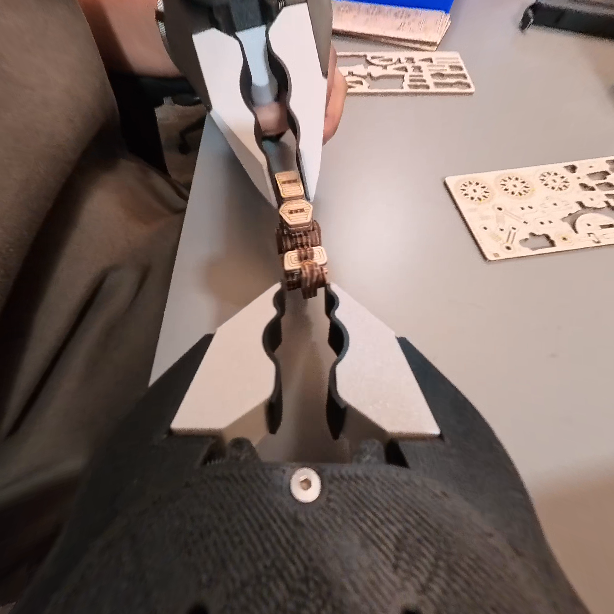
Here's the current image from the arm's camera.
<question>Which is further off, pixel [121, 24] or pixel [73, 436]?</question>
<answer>Pixel [121, 24].</answer>
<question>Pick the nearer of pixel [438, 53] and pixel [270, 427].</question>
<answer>Pixel [270, 427].</answer>
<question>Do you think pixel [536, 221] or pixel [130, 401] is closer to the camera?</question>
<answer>Pixel [130, 401].</answer>
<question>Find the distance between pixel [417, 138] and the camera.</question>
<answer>25.9 centimetres.</answer>
